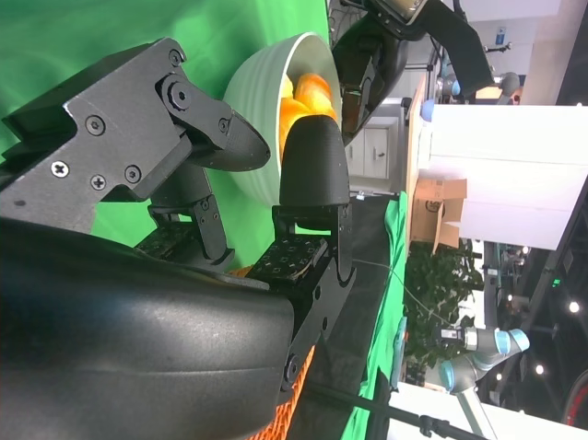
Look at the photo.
Input: How far is the spot at pixel (422, 48) from me, looking through this camera?
1. 0.55 metres
2. 1.11 metres
3. 4.58 metres
4. 2.25 metres
Output: 4. 2.25 metres
Input: How far is the spot at pixel (274, 14) from me, looking through this camera?
1. 0.22 metres
2. 0.11 metres
3. 0.48 metres
4. 1.01 metres
Output: 3. 0.48 metres
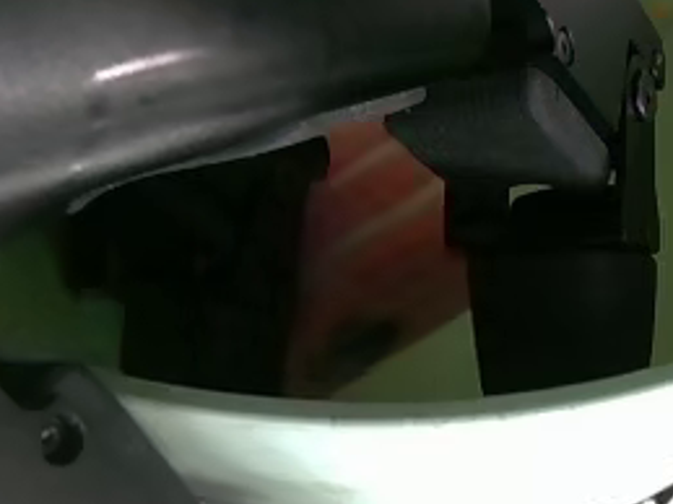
Input: How far is the spot at pixel (107, 74) from me, looking through this camera?
1. 0.04 metres
2. 0.07 metres
Output: 2. 0.07 metres
Input: How far is the spot at pixel (518, 138) from me, looking through this camera?
1. 0.20 metres
2. 0.34 metres
3. 0.12 metres
4. 0.56 metres
Output: 3. 0.12 metres
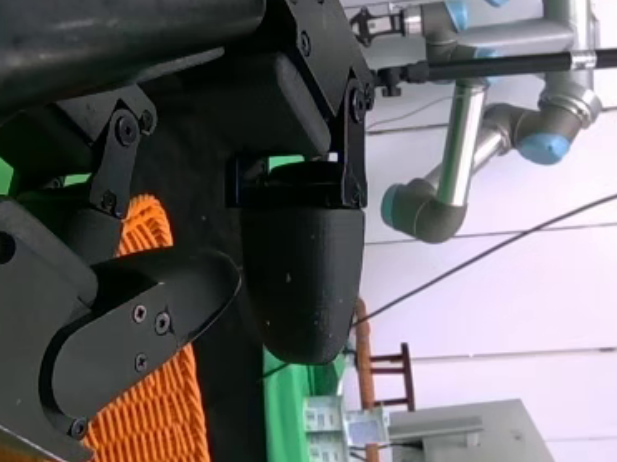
Input: How far is the spot at pixel (609, 412) from me, looking through this camera?
1. 3.28 metres
2. 2.11 metres
Output: 2. 2.11 metres
Input: How far is the spot at pixel (338, 409) from me, looking through this camera?
1. 0.97 metres
2. 2.11 metres
3. 0.66 metres
4. 1.43 metres
Output: 1. 0.97 metres
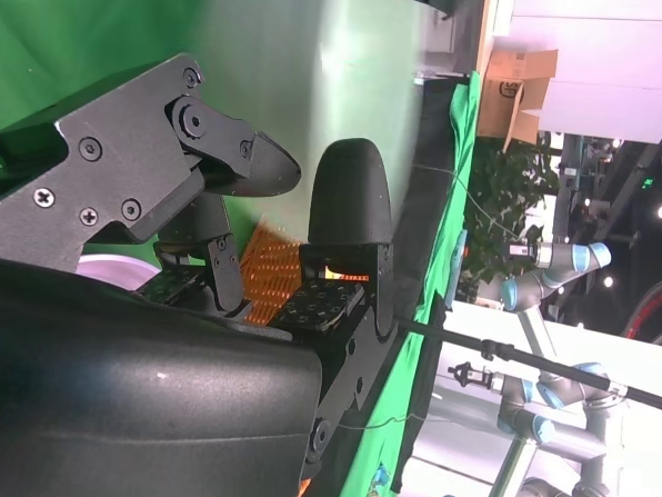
Input: How far is the spot at pixel (129, 237) from me, looking through this camera?
1. 0.05 metres
2. 0.08 metres
3. 0.03 metres
Output: 2. 0.08 metres
Input: How far is the spot at pixel (624, 444) from me, looking through this camera?
1. 1.48 metres
2. 2.37 metres
Output: 1. 1.48 metres
